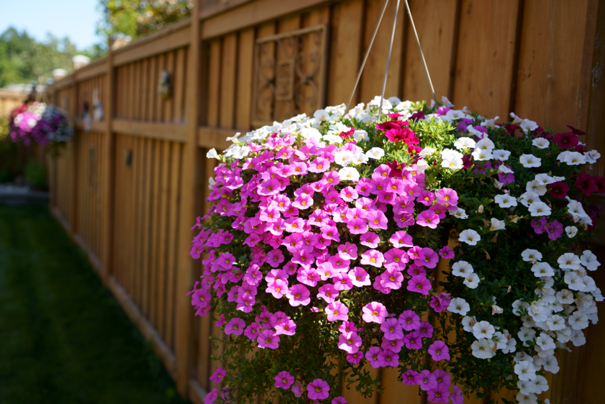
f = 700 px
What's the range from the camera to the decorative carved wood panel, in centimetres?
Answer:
325 cm
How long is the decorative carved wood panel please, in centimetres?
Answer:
52 cm
